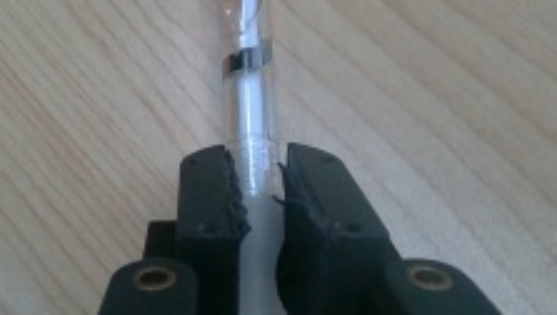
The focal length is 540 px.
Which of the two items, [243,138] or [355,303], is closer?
[355,303]

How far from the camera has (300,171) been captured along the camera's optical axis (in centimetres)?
9.0

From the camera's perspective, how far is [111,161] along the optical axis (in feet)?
0.413

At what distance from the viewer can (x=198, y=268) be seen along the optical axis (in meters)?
0.074

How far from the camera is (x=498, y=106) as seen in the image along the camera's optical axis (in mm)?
131

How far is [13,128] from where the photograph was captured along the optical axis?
0.129m

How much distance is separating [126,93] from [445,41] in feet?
0.262

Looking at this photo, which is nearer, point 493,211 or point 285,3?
point 493,211

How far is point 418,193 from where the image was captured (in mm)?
123

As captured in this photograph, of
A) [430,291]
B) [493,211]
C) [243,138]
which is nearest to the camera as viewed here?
[430,291]

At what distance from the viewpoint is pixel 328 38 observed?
14.0cm

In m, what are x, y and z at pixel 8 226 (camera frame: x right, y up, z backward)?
(-0.063, -0.016, -0.119)

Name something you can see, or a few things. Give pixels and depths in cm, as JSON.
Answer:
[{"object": "pen", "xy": [248, 98], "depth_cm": 10.2}]

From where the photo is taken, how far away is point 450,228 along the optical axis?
4.70 inches

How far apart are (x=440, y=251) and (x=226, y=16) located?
0.068m

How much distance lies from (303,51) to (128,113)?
4.6cm

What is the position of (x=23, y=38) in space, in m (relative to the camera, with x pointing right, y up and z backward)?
(-0.070, 0.033, -0.141)
